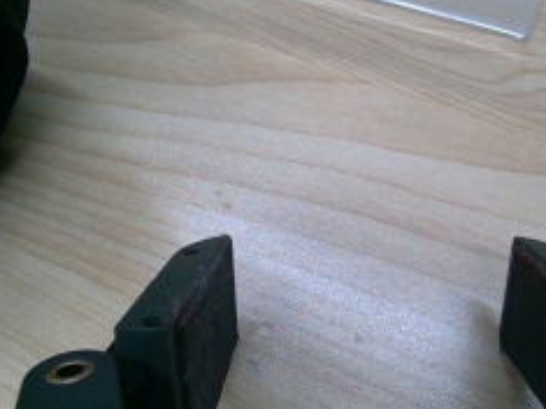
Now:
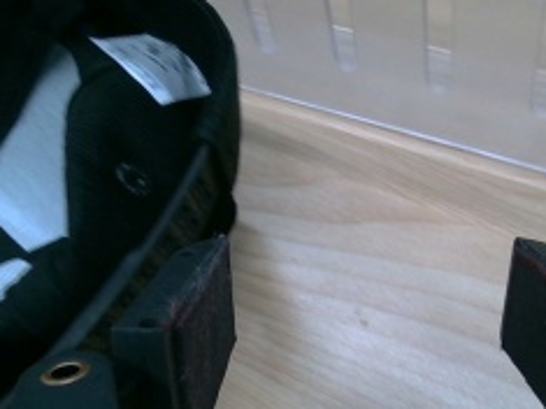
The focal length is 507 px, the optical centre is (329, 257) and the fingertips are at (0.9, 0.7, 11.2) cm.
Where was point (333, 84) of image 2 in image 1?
out of view
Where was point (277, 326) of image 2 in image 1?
[108, 214]
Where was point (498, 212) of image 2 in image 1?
[403, 69]
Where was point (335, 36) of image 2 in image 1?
out of view
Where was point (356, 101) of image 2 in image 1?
out of view
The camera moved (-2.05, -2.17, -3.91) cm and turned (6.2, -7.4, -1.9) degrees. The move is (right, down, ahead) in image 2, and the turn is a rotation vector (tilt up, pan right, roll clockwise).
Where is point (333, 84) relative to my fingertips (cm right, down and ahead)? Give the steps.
In image 1: out of view, so can't triangulate
Depth ~ 21.5 cm
Right of the camera = (x - centre x) * depth / focal length = (333 - 329) * 21.5 / 507 = 0.2 cm
Down from the camera = (y - centre y) * depth / focal length = (84 - 257) * 21.5 / 507 = -7.3 cm
From the fingertips = (right, down, depth) - fingertips = (0.2, -7.3, 21.5) - (0.9, 0.7, 11.2) = (-0.7, -8.0, 10.3) cm
Between the fingers? no
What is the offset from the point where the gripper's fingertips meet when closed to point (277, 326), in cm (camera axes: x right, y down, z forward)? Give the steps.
In image 1: (108, 214)
Lens distortion: small
Without the rotation = (108, 214) rotated by (-6.2, 7.4, 1.9) degrees = (183, 264)
Disparity in x = 183 - 277 = -94 px
Pixels from centre = 183 - 329 = -146 px
Depth = (focal length * move right - pixels from centre * move ahead) / disparity = (507 * (-2.05) - (-146) * (-3.91)) / (-94) = (-1039.35 - 570.86) / (-94) = -1610.21 / (-94) = 17.1 cm
Right of the camera = (x - centre x) * depth / focal length = (277 - 329) * 17.1 / 507 = -1.8 cm
Down from the camera = (y - centre y) * depth / focal length = (326 - 257) * 17.1 / 507 = 2.3 cm
From the fingertips = (right, down, depth) - fingertips = (-1.8, 2.3, 17.1) - (0.9, 0.7, 11.2) = (-2.7, 1.6, 5.9) cm
Between the fingers? no
